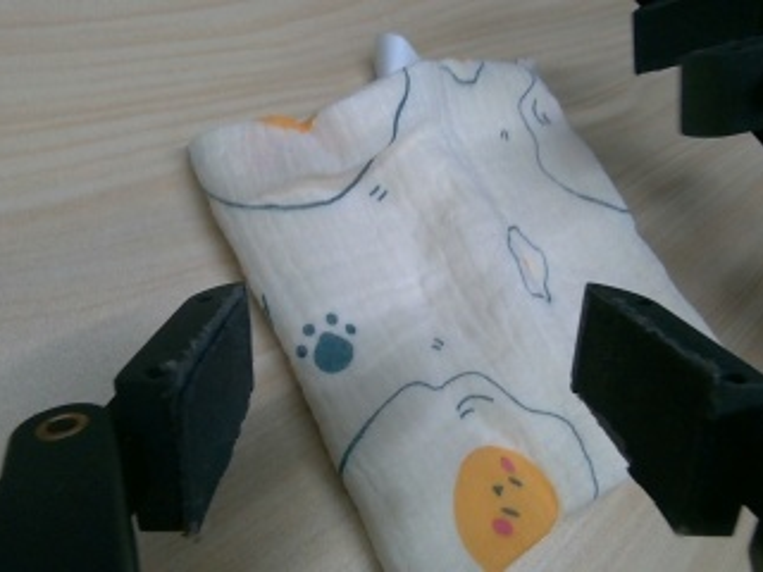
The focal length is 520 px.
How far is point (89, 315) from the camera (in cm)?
12.7
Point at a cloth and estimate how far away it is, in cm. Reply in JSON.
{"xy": [420, 210], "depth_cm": 16.2}
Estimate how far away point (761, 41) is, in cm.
13.3
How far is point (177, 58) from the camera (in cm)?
17.4
